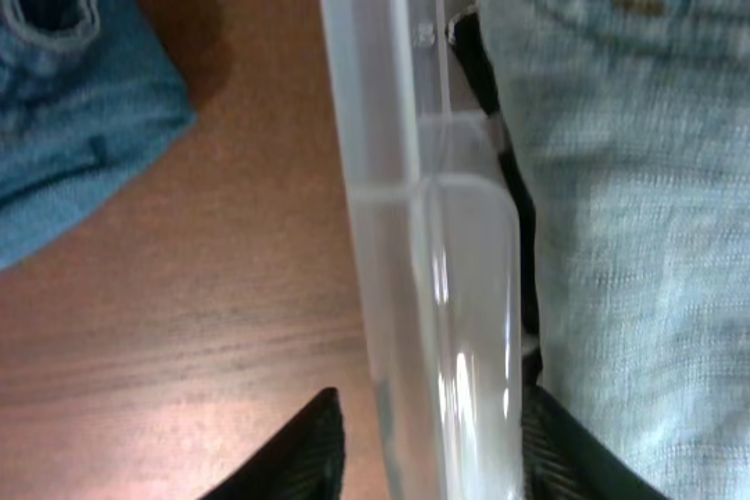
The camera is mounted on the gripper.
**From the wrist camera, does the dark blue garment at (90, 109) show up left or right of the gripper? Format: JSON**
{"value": "left"}

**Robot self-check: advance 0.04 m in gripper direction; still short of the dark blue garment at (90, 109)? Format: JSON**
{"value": true}

